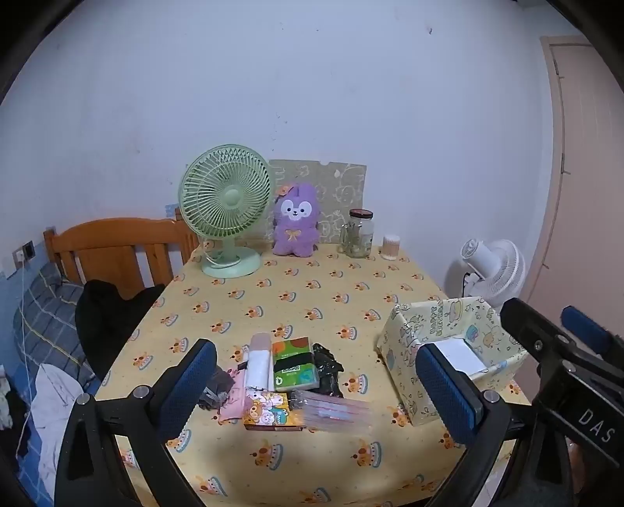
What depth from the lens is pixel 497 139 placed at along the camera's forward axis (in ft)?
2.19

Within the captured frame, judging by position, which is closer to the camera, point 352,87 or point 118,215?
point 352,87

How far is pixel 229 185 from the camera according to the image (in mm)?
457

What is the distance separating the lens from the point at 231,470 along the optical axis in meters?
0.19

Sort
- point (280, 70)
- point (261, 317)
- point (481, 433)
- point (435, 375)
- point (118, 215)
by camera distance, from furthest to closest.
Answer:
1. point (118, 215)
2. point (280, 70)
3. point (261, 317)
4. point (435, 375)
5. point (481, 433)

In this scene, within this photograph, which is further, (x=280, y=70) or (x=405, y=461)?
(x=280, y=70)

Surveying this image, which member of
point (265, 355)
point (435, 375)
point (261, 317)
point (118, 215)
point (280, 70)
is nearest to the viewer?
point (435, 375)

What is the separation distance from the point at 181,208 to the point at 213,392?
36.6 centimetres

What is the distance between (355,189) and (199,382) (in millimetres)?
769

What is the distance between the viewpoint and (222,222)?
487 mm

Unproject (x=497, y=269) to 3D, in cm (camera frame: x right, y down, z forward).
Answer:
(68.8, -1.4, 71.4)

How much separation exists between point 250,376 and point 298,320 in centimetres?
17.4

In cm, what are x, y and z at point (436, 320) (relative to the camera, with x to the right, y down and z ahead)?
(20.4, 8.0, 36.3)

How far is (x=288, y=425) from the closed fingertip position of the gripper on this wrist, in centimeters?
18.5

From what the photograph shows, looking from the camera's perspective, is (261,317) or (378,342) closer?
(378,342)

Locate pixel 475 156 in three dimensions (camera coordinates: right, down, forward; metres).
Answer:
(0.633, -0.460, 0.711)

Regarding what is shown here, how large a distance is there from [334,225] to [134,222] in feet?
2.41

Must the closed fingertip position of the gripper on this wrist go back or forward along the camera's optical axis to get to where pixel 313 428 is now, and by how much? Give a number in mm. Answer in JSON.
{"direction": "forward", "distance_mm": 127}

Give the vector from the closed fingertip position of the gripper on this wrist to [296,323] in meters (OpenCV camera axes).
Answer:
(-0.035, 0.060, 0.320)

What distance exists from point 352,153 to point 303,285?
458 mm

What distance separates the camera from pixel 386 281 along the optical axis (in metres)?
0.61

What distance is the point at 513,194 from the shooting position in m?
0.78

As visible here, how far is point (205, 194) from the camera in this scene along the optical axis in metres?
0.44

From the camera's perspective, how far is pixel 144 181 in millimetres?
651

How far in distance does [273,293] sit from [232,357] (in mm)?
203

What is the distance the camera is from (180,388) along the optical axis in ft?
0.24

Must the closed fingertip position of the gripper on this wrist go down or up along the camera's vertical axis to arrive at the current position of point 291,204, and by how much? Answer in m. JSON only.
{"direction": "up", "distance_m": 0.239}
